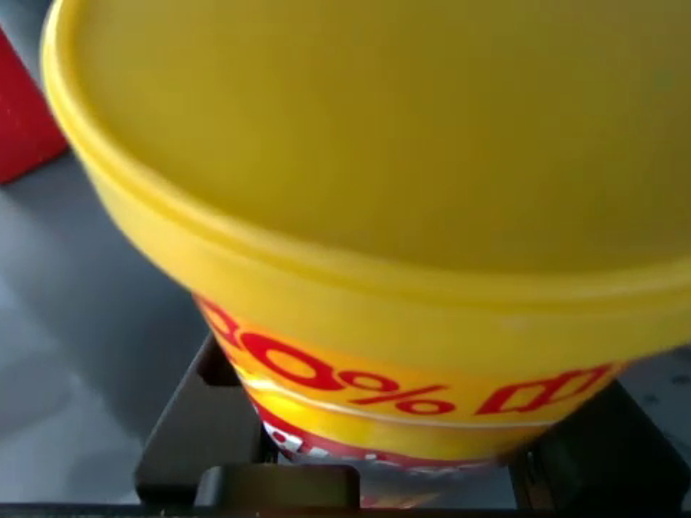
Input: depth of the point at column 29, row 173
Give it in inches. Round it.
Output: 14 in
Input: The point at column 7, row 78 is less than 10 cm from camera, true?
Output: nope
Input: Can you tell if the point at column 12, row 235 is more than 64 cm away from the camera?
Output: nope
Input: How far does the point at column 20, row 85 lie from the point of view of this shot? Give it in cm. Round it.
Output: 30 cm
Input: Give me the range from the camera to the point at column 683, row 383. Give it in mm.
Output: 178 mm
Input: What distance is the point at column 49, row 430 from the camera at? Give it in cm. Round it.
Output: 24 cm
